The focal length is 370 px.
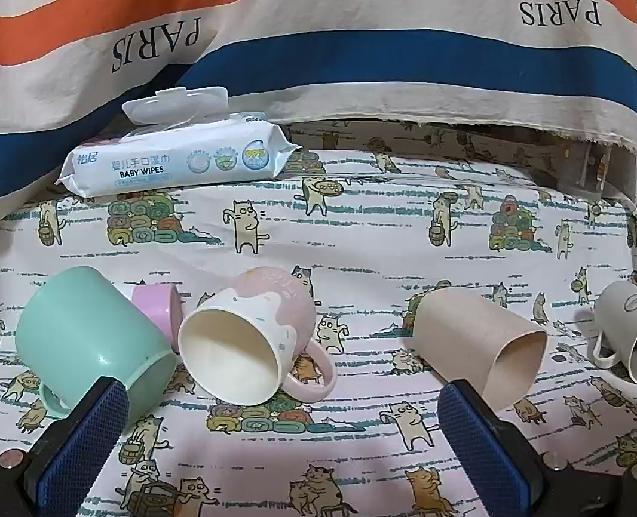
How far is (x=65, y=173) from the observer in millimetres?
269

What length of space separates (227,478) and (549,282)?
42.2cm

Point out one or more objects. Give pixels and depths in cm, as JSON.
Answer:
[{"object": "lilac cup", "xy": [158, 302], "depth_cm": 28.5}, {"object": "cat-print cloth", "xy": [343, 246], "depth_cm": 34.5}]

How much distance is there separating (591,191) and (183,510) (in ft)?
1.81

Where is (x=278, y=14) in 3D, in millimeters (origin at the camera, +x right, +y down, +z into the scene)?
(-34, -249, 313)

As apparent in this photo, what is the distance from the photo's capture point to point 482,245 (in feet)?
1.23

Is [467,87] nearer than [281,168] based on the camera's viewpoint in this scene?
No

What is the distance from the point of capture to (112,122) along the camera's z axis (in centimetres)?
31.9

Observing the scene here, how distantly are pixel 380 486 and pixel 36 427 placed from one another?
246 mm

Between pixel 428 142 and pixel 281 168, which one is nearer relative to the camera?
pixel 281 168

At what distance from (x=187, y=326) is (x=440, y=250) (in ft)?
0.83

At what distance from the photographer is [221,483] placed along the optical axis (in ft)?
0.59

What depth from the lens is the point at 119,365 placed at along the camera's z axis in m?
0.18

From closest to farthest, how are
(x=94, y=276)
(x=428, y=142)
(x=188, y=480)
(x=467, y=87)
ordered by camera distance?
(x=188, y=480), (x=94, y=276), (x=467, y=87), (x=428, y=142)

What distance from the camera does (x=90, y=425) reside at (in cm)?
7.4

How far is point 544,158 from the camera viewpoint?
1.737 feet

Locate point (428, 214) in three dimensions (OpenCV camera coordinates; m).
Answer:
(0.110, -0.044, 0.354)

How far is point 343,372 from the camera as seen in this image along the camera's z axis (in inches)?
11.85
